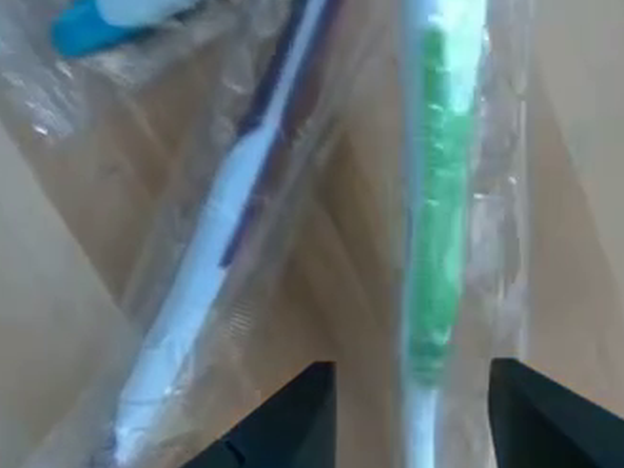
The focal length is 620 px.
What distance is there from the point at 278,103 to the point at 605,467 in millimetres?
74

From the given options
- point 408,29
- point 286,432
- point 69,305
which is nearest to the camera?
point 286,432

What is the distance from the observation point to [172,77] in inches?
4.22

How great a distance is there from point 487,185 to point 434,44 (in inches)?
1.03

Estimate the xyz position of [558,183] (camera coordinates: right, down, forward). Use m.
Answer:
(0.044, -0.009, 0.107)

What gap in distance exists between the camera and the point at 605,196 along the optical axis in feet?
0.350

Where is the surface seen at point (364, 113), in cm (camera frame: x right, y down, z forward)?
(0.9, -2.0, 10.6)

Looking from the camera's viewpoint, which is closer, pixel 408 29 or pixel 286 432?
pixel 286 432

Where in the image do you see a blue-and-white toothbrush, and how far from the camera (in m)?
[219,257], 0.114 m

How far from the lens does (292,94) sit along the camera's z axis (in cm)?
10.6

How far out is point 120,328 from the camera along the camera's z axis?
0.119 meters

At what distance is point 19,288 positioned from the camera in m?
0.119

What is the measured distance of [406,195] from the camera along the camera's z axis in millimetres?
106

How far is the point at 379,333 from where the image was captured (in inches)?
4.56

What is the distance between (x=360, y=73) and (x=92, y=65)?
1.76 inches

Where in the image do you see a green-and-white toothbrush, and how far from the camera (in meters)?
(438, 181), 0.102 meters

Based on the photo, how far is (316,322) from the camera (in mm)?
116

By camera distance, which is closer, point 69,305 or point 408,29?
point 408,29
